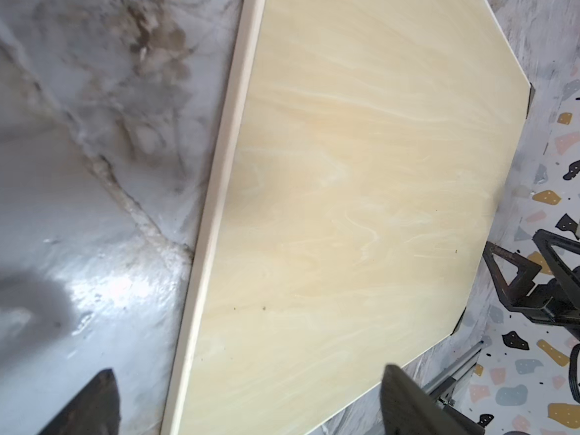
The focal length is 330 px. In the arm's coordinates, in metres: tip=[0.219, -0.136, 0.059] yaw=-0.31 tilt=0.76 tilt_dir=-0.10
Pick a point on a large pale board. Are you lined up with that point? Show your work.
Large pale board: at (374, 116)
Going straight down, the gripper lands at: (168, 300)
Offset right in the picture: about 0.132 m
Offset up in the picture: about 0.055 m
Picture right, in the arm's axes = (cos(yaw), sin(yaw)) = (cos(-0.31), sin(-0.31)) = (0.952, -0.305)
Picture up, in the arm's axes = (-sin(yaw), cos(yaw)) = (0.305, 0.952)
Move = offset right * picture right + offset up * picture up = 0.132 * (0.952, -0.305) + 0.055 * (0.305, 0.952) = (0.142, 0.012) m
Goal = tip + move = (0.219, -0.136) + (0.142, 0.012) = (0.361, -0.124) m
Length of the move = sqrt(0.142^2 + 0.012^2) = 0.143 m
Lined up (within 0.02 m)? 0.143 >= 0.02, so no
